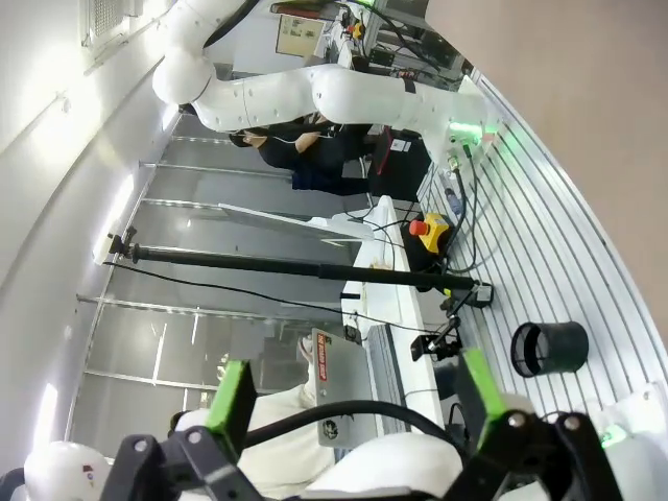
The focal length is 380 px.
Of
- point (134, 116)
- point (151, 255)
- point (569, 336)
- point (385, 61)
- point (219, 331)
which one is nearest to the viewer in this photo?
point (569, 336)

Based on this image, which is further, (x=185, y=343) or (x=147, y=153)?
(x=147, y=153)

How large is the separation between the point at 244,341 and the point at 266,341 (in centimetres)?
17.7

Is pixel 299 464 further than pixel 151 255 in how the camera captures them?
Yes

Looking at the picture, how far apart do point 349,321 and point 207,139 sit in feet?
11.836

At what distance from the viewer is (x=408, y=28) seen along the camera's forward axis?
2020 millimetres

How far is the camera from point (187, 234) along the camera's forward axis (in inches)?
132.12

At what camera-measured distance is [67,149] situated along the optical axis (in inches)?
77.22

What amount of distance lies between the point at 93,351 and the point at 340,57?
2716 millimetres

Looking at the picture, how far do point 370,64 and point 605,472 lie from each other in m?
2.456

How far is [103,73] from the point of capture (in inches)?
88.59

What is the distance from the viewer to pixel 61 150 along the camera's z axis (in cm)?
188.9

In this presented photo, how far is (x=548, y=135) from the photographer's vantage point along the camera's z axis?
404 mm

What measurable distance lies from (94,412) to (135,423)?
31.3 centimetres

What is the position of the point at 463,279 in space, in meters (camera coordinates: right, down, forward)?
(0.225, 0.034, 0.625)

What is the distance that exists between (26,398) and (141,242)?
1.760m

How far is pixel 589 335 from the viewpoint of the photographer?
0.460 m

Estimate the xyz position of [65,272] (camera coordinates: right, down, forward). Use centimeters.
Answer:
(-197.1, 9.9, 225.7)

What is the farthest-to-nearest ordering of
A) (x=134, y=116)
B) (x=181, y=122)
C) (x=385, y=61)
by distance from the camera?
(x=181, y=122)
(x=134, y=116)
(x=385, y=61)

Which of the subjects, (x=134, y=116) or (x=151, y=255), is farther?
(x=134, y=116)

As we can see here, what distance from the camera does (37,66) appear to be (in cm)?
142.3

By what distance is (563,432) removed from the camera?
8.7 cm

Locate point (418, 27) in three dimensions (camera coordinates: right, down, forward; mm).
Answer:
(535, -1479, 2038)
